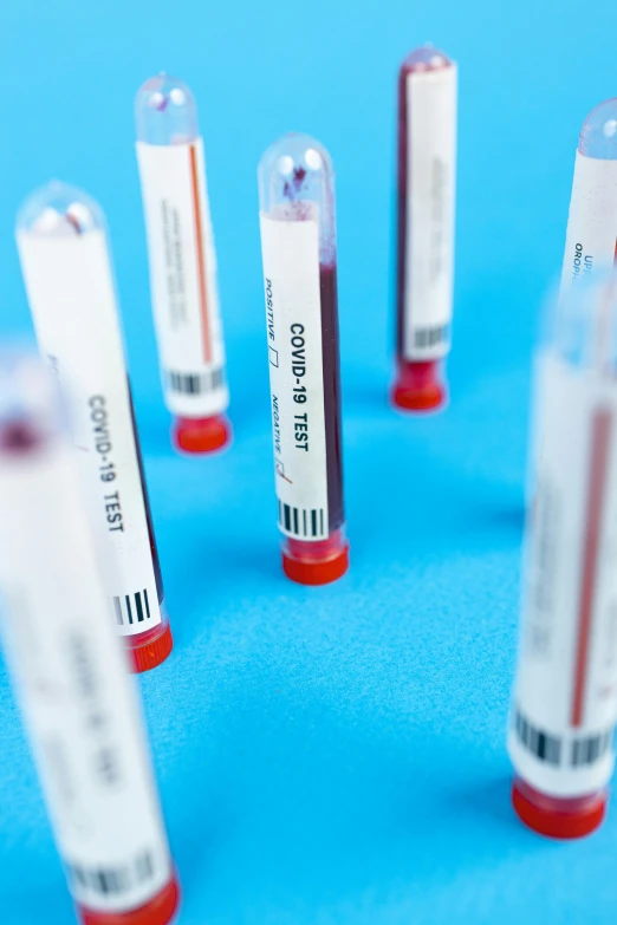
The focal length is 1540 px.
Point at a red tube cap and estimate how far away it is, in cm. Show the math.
Location: (558, 812)
Endpoints: (512, 805), (602, 820)
Apparent size = √((602 - 512)² + (820 - 805)²) = 91 px
True size ≈ 1.3 cm
Depth = focal length × true size / apparent size = 1540 × 1.3 / 91 = 22.0 cm
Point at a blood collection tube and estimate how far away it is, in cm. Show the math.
Location: (95, 401)
Endpoints: (49, 184), (151, 666)
Apparent size = √((151 - 49)² + (666 - 184)²) = 493 px
True size ≈ 7.3 cm
Depth = focal length × true size / apparent size = 1540 × 7.3 / 493 = 22.8 cm
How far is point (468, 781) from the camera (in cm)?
23.6
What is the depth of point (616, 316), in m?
0.203
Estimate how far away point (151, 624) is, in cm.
25.8
